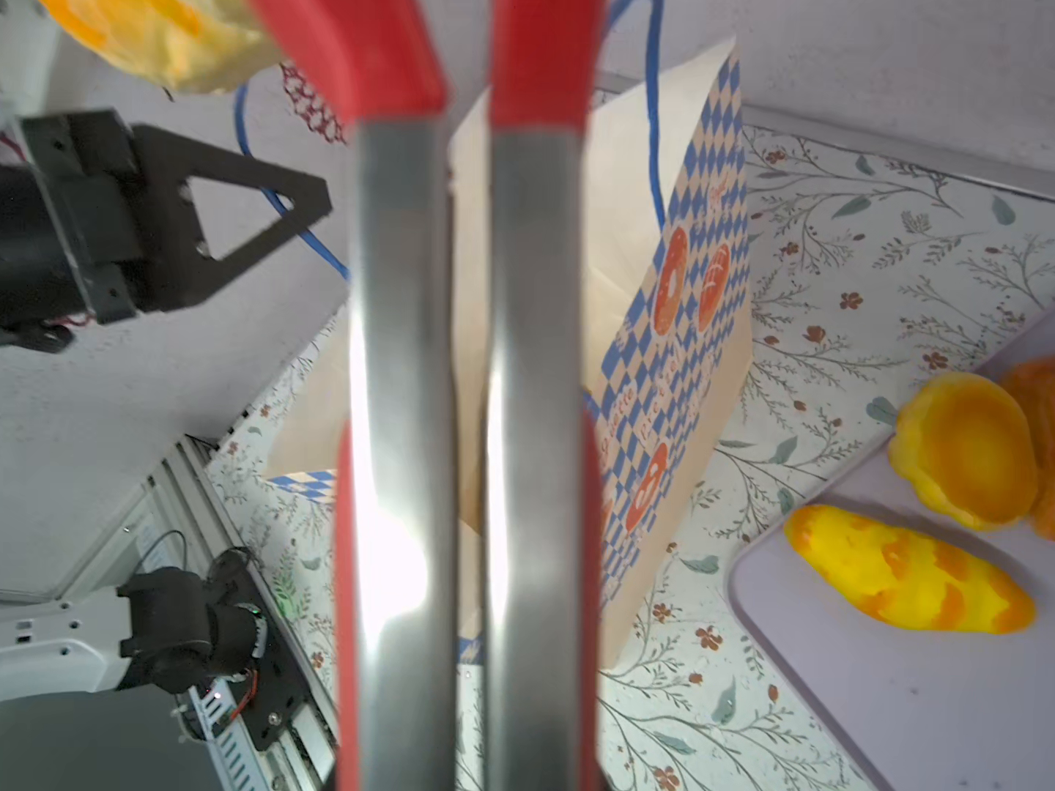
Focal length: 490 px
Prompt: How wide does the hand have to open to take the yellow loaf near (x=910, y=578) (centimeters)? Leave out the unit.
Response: 5.8

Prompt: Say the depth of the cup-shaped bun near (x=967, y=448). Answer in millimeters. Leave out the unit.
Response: 313

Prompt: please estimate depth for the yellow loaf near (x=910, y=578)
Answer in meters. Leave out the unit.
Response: 0.307

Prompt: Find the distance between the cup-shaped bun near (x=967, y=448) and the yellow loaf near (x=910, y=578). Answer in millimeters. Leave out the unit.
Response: 87

